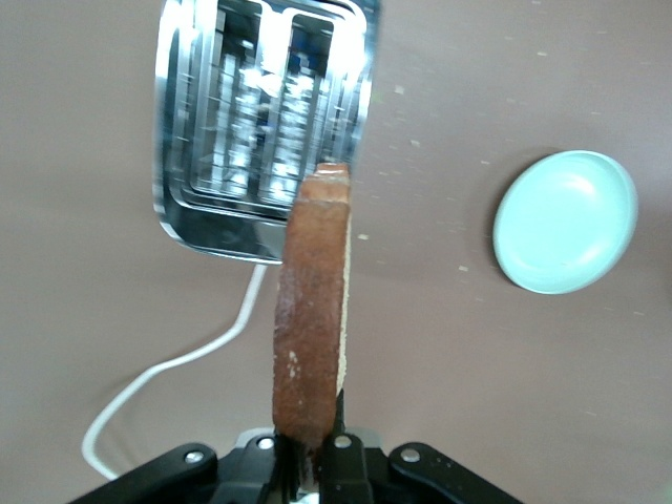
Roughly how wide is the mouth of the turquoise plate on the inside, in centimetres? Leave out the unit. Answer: 18.8
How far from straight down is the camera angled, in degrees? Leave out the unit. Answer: 19
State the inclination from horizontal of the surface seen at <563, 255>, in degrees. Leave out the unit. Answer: 1
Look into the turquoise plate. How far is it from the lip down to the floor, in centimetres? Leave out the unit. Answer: 1.5
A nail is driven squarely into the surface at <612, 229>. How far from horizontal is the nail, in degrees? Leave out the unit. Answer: 64
